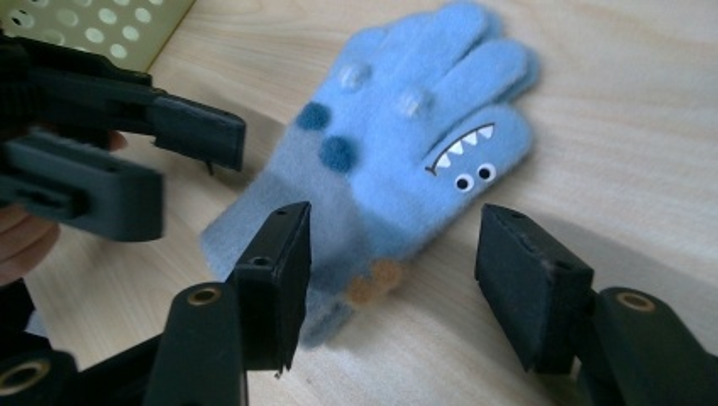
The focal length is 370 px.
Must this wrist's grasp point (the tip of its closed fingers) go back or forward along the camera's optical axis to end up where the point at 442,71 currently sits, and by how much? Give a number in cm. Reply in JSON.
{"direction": "forward", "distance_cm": 2.3}

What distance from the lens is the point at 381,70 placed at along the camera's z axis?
14.4 cm

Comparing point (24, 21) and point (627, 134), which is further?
point (24, 21)

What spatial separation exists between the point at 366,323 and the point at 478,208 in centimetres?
5.5

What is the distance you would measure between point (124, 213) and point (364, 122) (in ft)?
0.276

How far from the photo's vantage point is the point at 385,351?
12.1cm

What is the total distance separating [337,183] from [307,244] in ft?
0.139

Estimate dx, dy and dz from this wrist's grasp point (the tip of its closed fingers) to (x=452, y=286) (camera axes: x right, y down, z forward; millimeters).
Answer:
(21, 20, 5)

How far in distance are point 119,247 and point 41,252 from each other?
0.039 m

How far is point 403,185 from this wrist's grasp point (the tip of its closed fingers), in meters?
0.019

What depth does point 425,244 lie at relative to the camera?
0.414 feet

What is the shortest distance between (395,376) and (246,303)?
69 mm

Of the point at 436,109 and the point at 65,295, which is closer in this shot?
the point at 436,109

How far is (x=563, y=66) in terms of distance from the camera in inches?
4.88

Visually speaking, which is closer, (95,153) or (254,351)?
(254,351)

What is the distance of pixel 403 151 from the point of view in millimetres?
129

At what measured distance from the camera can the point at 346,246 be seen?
0.123 metres

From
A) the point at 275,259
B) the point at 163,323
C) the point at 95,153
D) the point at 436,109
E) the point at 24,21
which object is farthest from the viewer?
the point at 24,21

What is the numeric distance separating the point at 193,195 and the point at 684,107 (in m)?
0.204

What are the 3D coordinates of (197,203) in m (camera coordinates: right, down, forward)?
(-0.084, 0.001, 0.192)

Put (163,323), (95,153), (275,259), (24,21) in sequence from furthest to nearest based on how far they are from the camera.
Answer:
(24,21) → (163,323) → (95,153) → (275,259)

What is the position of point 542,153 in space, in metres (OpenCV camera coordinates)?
(0.059, -0.016, 0.118)

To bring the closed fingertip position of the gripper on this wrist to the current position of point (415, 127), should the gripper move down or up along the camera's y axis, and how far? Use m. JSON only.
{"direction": "up", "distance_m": 0.033}

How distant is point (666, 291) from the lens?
0.303 feet

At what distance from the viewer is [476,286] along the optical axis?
0.375 feet

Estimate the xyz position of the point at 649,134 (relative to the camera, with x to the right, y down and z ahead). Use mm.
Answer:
(84, -20, 105)

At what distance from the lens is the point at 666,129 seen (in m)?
0.104
